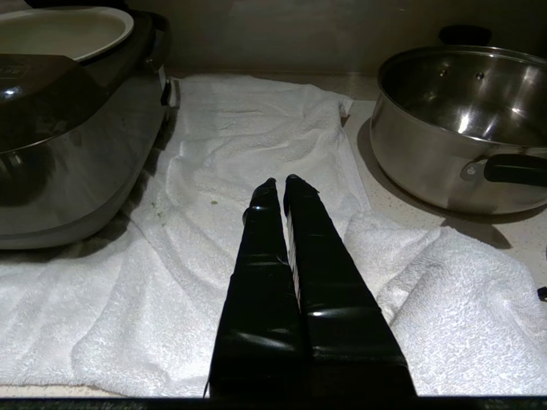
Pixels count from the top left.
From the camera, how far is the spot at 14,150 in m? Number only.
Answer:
0.267
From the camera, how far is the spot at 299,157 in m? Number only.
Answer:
0.504
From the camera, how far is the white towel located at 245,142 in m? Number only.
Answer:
0.516
